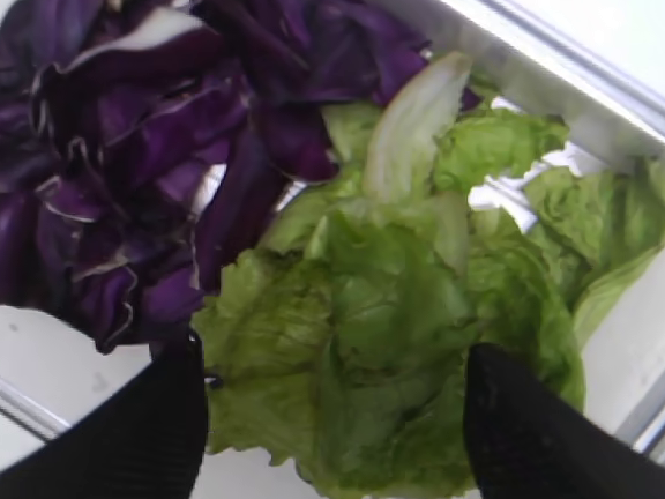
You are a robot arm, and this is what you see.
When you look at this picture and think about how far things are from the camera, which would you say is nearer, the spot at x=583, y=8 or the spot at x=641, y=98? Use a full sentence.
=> Out of the spot at x=583, y=8 and the spot at x=641, y=98, closest to the camera is the spot at x=641, y=98.
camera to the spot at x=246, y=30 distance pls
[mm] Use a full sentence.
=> Looking through the camera, the spot at x=246, y=30 is about 141 millimetres away.
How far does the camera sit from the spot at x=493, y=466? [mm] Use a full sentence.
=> The range from the camera to the spot at x=493, y=466 is 103 millimetres.
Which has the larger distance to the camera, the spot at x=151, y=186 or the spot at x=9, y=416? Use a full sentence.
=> In this photo, of the spot at x=151, y=186 and the spot at x=9, y=416, the more distant one is the spot at x=9, y=416.
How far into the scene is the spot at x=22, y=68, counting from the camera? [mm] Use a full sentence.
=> The distance from the camera to the spot at x=22, y=68 is 149 millimetres.
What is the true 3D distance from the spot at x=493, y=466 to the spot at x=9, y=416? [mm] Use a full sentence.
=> The spot at x=9, y=416 lies at a distance from the spot at x=493, y=466 of about 162 millimetres.
